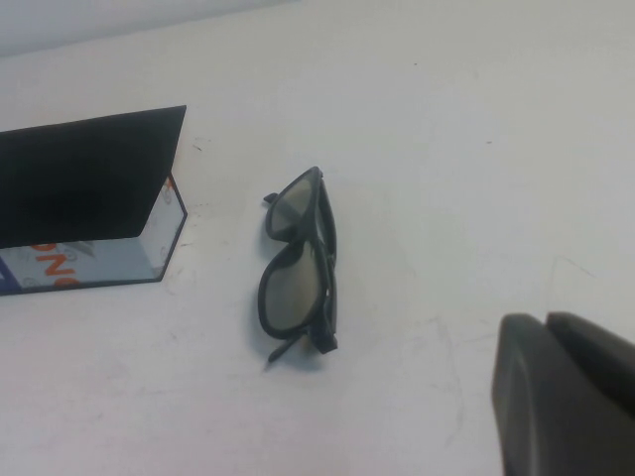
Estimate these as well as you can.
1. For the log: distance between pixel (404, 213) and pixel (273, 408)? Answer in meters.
0.15
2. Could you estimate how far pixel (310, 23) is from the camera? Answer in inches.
26
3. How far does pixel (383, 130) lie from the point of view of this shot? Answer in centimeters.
45
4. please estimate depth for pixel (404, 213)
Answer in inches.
15
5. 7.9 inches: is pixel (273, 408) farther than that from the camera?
yes
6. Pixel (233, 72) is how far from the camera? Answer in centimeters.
60
